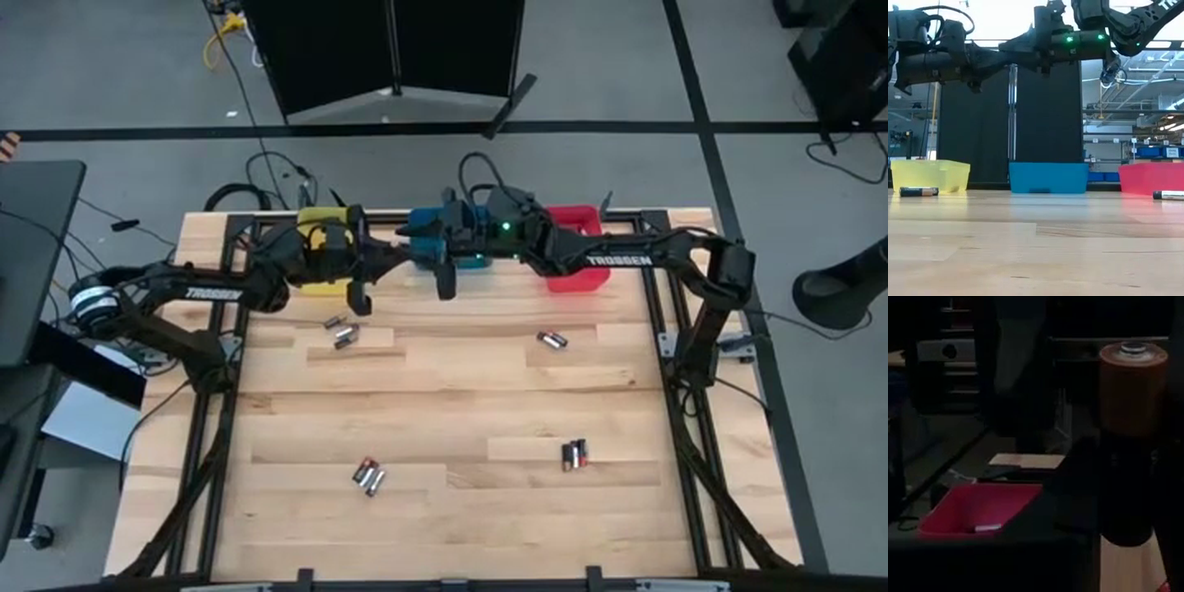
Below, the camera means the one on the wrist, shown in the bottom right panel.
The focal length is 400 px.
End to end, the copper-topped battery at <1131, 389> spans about 2.3 centimeters.
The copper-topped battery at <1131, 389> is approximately 1.5 centimeters in width.
